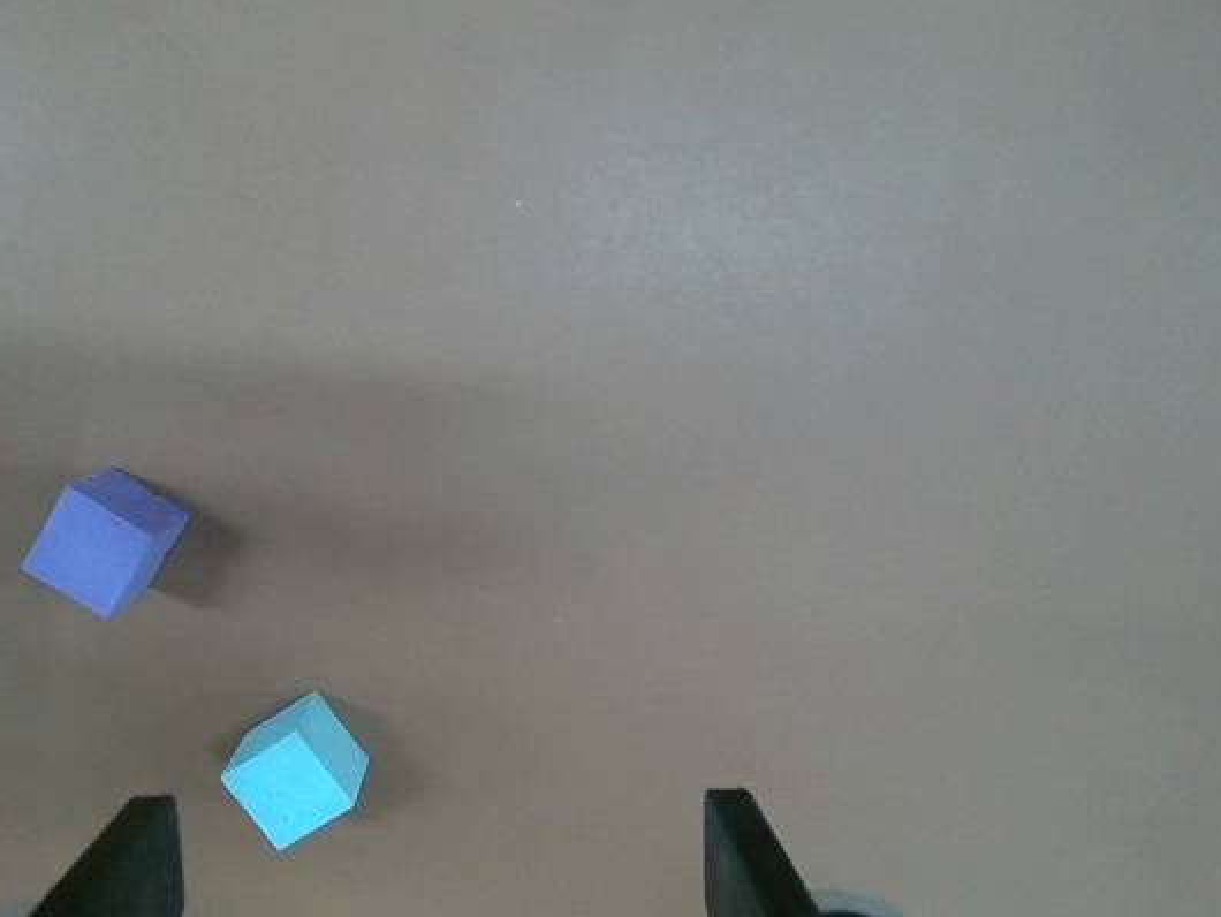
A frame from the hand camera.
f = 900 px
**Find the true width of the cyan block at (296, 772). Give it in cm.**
7.6cm.

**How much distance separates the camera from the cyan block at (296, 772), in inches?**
21.2in.

